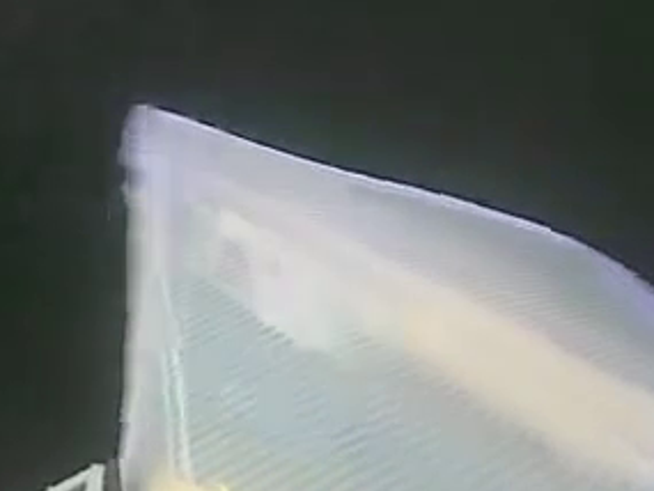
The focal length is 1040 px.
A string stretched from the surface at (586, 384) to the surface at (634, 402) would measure 1.3 cm.
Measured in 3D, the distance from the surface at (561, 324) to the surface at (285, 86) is 9.9 cm.
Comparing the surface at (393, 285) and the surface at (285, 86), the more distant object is the surface at (285, 86).
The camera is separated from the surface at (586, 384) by 24.9 cm.
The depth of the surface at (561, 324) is 26.8 cm.
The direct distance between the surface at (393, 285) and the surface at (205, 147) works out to 6.3 cm.
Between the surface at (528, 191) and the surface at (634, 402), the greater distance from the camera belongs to the surface at (528, 191).
